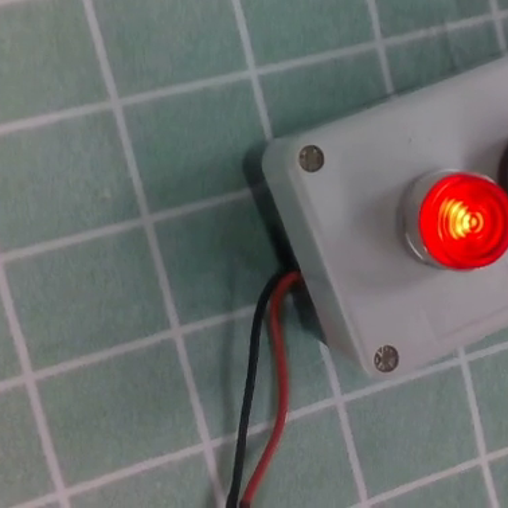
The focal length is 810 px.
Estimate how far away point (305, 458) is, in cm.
27.8
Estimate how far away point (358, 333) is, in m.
0.21
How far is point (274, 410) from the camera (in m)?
0.28
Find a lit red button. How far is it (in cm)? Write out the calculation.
Location: (464, 221)
Edge pixels: (458, 172), (458, 269)
Size in the image = 269 − 172 = 97 px
Actual size ≈ 2.4 cm
Depth = focal length × actual size / size in the image = 810 × 2.4 / 97 = 20.0 cm
